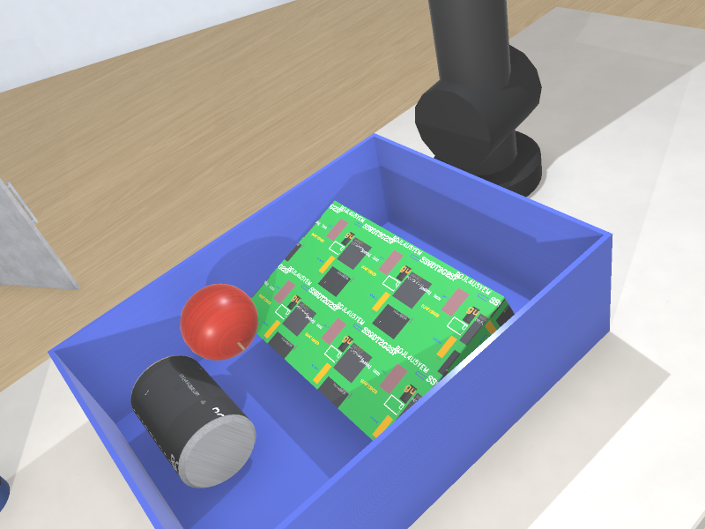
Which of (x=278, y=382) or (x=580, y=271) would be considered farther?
(x=278, y=382)

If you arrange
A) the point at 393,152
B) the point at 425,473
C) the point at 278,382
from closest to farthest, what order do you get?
1. the point at 425,473
2. the point at 278,382
3. the point at 393,152

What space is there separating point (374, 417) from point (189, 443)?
0.502ft

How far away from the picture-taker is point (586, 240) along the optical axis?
546 millimetres

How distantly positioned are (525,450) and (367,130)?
2.045 meters

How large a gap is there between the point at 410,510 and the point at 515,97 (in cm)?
44.5

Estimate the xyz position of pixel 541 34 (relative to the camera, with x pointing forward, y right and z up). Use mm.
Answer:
(1056, 307, 373)

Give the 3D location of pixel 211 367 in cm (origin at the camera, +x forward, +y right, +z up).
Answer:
(68.7, -14.9, -10.9)

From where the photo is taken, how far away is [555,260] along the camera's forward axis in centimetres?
59.5

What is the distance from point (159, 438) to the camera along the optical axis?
1.845ft

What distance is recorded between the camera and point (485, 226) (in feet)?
2.142

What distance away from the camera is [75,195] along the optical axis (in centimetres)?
264.9

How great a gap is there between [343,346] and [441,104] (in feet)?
0.975

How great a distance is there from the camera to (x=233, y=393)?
65.2 cm

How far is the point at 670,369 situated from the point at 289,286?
0.350 meters

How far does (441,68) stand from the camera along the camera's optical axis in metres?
0.696

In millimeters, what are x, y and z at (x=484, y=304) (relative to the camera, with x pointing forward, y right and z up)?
(523, 106, -32)

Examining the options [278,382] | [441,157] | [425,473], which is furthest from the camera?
[441,157]

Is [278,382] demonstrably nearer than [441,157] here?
Yes

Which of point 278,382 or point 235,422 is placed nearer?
point 235,422

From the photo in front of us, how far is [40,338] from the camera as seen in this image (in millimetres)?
2028

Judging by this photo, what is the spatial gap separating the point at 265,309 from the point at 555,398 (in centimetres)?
28.0

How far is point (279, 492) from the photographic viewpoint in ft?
1.834
